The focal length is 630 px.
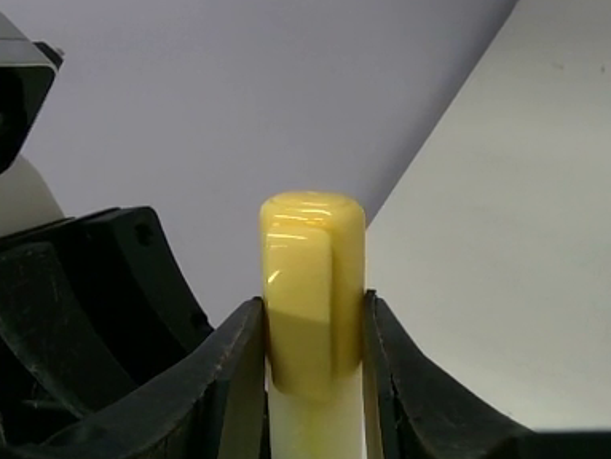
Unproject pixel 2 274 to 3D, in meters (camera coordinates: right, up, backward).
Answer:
(-0.072, -0.011, -0.153)

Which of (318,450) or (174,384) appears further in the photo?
(318,450)

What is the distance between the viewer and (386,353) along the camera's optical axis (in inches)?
4.23

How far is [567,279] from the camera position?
47.5cm

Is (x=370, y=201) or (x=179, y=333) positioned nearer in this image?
(x=179, y=333)

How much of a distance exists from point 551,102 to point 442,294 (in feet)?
0.710

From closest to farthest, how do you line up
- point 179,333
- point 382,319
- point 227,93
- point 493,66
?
1. point 382,319
2. point 179,333
3. point 227,93
4. point 493,66

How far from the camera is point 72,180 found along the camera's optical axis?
0.598m

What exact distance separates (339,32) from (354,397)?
1.937 feet

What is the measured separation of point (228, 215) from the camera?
2.205 ft

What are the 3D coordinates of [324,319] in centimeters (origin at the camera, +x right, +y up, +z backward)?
(0.4, -1.9, -13.6)

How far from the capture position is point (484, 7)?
75.6cm

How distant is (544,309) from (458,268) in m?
0.107

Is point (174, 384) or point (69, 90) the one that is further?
point (69, 90)

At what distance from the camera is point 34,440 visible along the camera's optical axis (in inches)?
6.29

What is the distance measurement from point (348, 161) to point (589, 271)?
1.060ft

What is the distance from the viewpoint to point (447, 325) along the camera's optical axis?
1.770 feet

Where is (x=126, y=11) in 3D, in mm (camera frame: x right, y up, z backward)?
(-164, 200, -588)

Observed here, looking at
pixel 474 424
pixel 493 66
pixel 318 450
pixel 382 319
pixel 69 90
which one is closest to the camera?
pixel 474 424

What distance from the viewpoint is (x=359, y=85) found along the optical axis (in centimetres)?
70.6

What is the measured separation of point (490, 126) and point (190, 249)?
33.6 centimetres

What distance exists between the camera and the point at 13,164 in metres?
0.191

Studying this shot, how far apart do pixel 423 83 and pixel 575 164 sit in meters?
0.255
